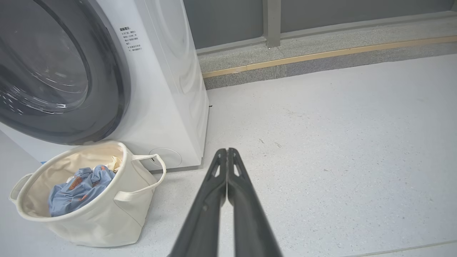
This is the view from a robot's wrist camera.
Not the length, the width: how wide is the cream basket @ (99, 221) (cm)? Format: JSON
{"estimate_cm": 34.7}
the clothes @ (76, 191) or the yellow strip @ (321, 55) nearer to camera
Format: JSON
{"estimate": "clothes"}
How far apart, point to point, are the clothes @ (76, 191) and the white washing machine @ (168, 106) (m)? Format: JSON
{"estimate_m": 0.309}
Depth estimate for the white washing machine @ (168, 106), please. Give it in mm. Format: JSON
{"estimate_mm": 477}
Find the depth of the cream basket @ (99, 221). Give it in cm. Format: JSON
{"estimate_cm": 39.5}
